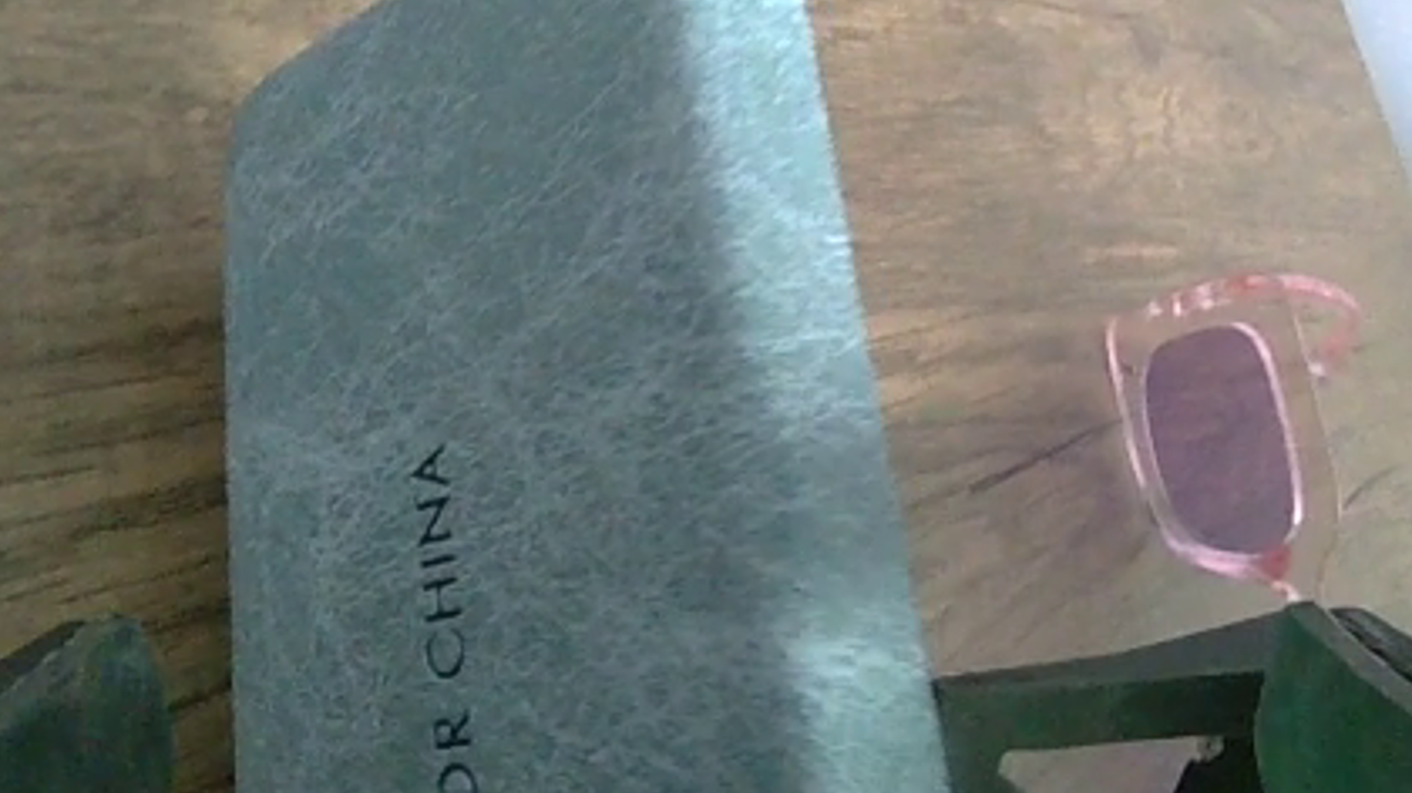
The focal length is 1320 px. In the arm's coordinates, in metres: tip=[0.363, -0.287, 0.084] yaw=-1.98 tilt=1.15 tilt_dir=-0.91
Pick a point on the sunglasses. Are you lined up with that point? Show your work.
Sunglasses: pixel (1232, 438)
Going straight down, the gripper lands at: (714, 692)
Error right in the image ≈ 0.214 m
Error up in the image ≈ 0.080 m
Image right, in the arm's axes = (cos(yaw), sin(yaw)) = (cos(-1.98), sin(-1.98)) = (-0.398, -0.917)
Image up, in the arm's axes = (-sin(yaw), cos(yaw)) = (0.917, -0.398)
Move = error right · image right + error up · image up = 0.214 · (-0.398, -0.917) + 0.080 · (0.917, -0.398) = (-0.012, -0.228) m
New position = tip + move = (0.363, -0.287) + (-0.012, -0.228) = (0.351, -0.515) m
Length of the move = √((-0.012)² + (-0.228)²) = 0.228 m
Lined up (within 0.02 m)? 0.228 ≥ 0.02, so no
